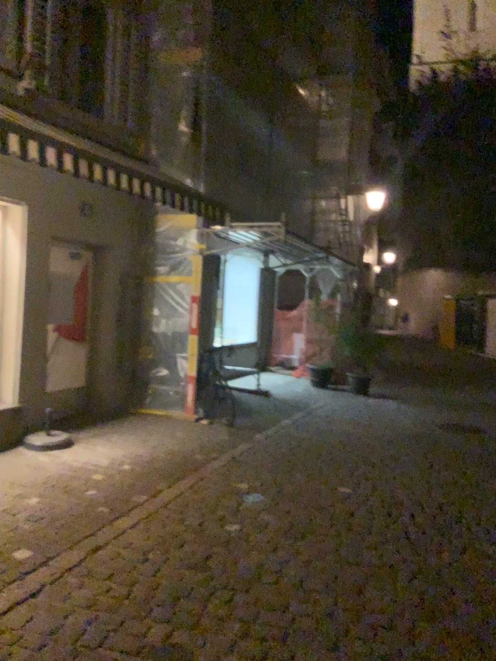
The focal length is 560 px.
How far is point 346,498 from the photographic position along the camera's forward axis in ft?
14.9

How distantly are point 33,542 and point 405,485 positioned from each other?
302cm

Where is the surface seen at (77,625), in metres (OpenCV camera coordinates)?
(-0.83, 1.48, 2.72)

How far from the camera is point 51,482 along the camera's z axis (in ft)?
14.9

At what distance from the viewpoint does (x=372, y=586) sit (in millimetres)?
3150

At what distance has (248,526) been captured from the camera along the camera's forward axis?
12.8 ft

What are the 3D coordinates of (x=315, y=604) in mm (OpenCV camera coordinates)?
(360, 1484, 2934)

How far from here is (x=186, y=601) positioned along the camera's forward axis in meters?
2.94

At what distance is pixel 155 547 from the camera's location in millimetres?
3545

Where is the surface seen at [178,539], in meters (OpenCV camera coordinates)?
(-0.45, 1.43, 3.66)

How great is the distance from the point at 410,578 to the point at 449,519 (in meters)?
1.04

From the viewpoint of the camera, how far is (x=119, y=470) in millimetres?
4973

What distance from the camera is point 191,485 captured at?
470 cm

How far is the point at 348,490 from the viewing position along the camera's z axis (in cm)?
472
